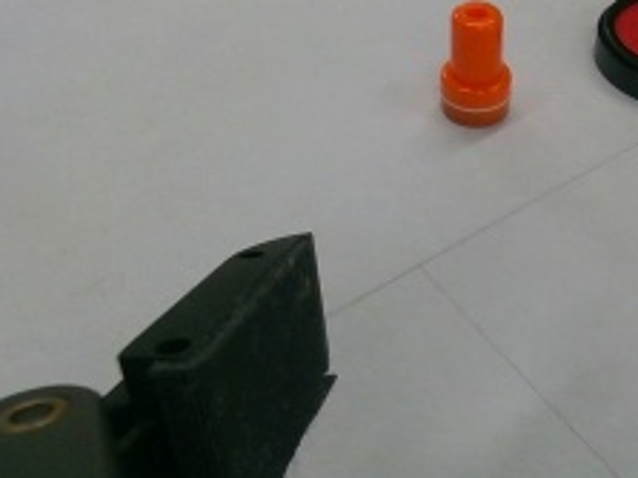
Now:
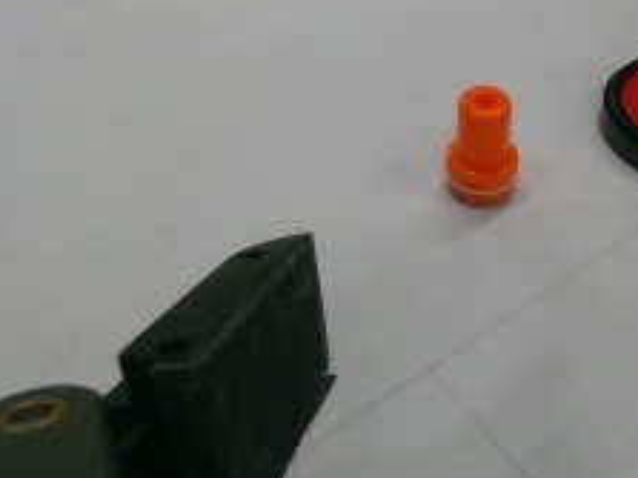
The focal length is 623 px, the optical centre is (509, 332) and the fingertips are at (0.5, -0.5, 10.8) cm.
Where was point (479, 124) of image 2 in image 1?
[471, 36]
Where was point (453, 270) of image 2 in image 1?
[445, 181]
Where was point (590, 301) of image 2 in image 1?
[580, 210]
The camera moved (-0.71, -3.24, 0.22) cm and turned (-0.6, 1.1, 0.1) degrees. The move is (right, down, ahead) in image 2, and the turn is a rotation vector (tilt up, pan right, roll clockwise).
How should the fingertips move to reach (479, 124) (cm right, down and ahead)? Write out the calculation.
In image 1: (471, 36)
Lens distortion: small
Corrected for the turn = (471, 36) rotated by (0.6, -1.1, -0.1) degrees = (458, 28)
Shift in y = 28 - 124 = -96 px
Pixels from centre = 28 - 332 = -304 px
Depth = (focal length · move down - pixels from centre · move ahead) / shift = (623 · (-3.24) - (-304) · 0.22) / (-96) = (-2018.52 - (-66.88)) / (-96) = -1951.64 / (-96) = 20.3 cm
Right of the camera = (x - centre x) · depth / focal length = (479 - 509) · 20.3 / 623 = -1.0 cm
Down from the camera = (y - centre y) · depth / focal length = (124 - 332) · 20.3 / 623 = -6.8 cm
From the fingertips = (right, down, depth) - fingertips = (-1.0, -6.8, 20.3) - (0.5, -0.5, 10.8) = (-1.5, -6.3, 9.5) cm
Would the fingertips close on that exact spot? no
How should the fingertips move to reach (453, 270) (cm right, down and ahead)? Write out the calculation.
In image 1: (445, 181)
Lens distortion: small
Corrected for the turn = (445, 181) rotated by (0.6, -1.1, -0.1) degrees = (432, 174)
Shift in y = 174 - 270 = -96 px
Pixels from centre = 174 - 332 = -158 px
Depth = (focal length · move down - pixels from centre · move ahead) / shift = (623 · (-3.24) - (-158) · 0.22) / (-96) = (-2018.52 - (-34.76)) / (-96) = -1983.76 / (-96) = 20.7 cm
Right of the camera = (x - centre x) · depth / focal length = (453 - 509) · 20.7 / 623 = -1.9 cm
Down from the camera = (y - centre y) · depth / focal length = (270 - 332) · 20.7 / 623 = -2.1 cm
From the fingertips = (right, down, depth) - fingertips = (-1.9, -2.1, 20.7) - (0.5, -0.5, 10.8) = (-2.4, -1.6, 9.9) cm
Would the fingertips close on that exact spot? no
